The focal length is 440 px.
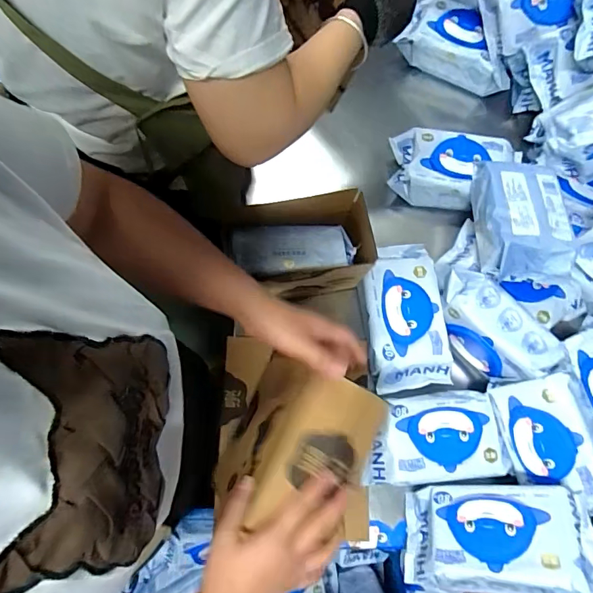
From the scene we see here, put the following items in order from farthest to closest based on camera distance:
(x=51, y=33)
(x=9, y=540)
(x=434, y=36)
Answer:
(x=434, y=36)
(x=51, y=33)
(x=9, y=540)

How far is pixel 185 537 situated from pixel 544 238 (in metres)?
0.835

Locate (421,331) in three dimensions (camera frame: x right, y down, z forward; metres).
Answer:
(0.175, 0.049, 0.612)

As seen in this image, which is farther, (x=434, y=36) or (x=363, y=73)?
(x=363, y=73)

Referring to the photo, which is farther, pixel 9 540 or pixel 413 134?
pixel 413 134

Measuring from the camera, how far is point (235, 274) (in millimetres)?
442

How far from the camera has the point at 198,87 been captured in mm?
387

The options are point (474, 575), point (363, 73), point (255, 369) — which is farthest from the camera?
point (363, 73)

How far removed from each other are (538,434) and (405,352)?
0.192m

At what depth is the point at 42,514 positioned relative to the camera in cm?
22.0

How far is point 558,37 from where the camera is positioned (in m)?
0.662

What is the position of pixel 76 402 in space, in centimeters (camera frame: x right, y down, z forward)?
(-12.3, 6.0, 24.4)

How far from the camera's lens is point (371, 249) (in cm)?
60.5

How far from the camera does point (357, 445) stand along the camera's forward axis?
459 mm

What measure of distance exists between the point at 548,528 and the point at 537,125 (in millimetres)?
587

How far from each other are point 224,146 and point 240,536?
1.265 ft

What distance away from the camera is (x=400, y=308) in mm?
618

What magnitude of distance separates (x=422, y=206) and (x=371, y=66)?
30.9 cm

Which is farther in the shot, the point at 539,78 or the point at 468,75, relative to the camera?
the point at 468,75

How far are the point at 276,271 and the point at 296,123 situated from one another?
19.8cm

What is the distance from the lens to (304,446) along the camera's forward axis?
0.446 meters

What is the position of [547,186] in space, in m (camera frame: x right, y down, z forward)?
(0.348, -0.153, 0.604)

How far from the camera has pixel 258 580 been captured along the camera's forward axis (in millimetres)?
394
